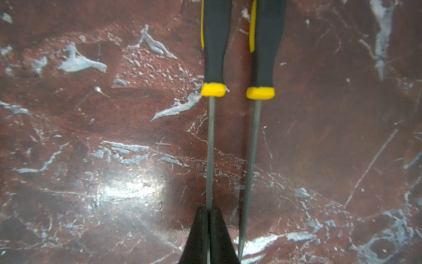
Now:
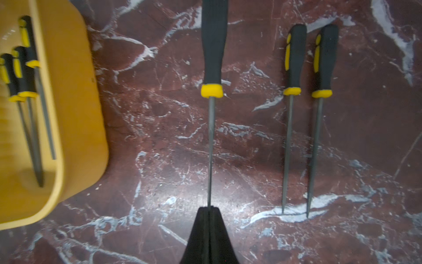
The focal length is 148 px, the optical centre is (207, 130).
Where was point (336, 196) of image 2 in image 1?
[276, 236]
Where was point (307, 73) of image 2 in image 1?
[241, 53]
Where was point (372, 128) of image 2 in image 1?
[327, 143]
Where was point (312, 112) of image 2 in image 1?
[247, 120]
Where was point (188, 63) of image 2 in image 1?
[7, 18]
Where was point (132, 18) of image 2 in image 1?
out of view
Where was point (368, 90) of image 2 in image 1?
[327, 85]
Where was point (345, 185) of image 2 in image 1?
[287, 221]
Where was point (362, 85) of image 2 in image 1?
[320, 76]
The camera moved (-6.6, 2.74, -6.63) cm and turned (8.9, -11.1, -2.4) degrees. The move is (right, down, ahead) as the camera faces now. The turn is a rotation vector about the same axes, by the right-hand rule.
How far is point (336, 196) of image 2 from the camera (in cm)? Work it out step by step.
In image 1: (276, 236)
Lens distortion: small, but non-square pixels can throw off triangulation
Depth ≈ 15.1 cm
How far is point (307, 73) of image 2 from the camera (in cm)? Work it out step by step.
In image 1: (241, 53)
Lens distortion: small, but non-square pixels can throw off triangulation
Depth ≈ 15.5 cm
